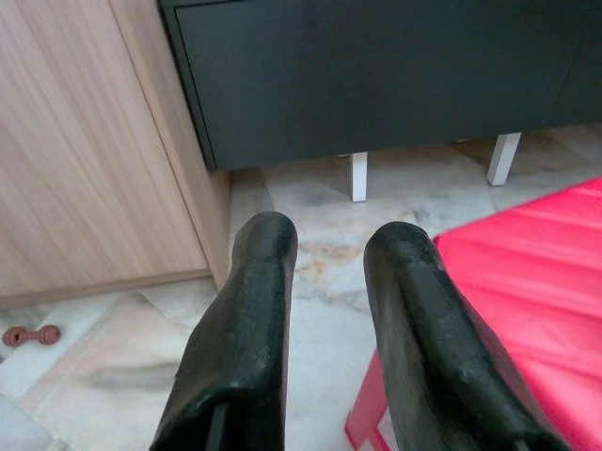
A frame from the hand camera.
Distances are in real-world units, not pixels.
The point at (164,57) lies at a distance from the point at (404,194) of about twenty-eight inches.
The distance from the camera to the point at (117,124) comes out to twenty-two inches.
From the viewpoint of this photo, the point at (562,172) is forty-three inches away.
